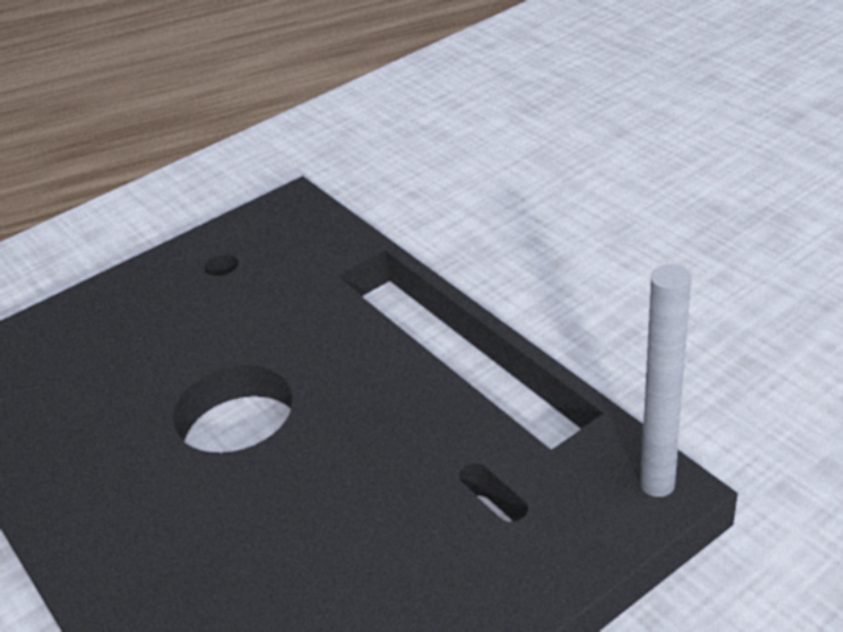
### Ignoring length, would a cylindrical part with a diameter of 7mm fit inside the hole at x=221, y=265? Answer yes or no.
Yes

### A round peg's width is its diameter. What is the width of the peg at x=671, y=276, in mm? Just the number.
8

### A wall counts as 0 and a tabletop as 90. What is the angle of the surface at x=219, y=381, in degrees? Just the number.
0

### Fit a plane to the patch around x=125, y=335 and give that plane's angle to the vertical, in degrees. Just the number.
90

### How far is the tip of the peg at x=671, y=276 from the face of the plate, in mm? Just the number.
64

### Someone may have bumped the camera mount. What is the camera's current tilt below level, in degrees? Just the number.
40

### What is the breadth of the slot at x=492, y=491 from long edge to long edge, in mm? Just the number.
8

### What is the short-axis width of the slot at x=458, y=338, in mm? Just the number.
18

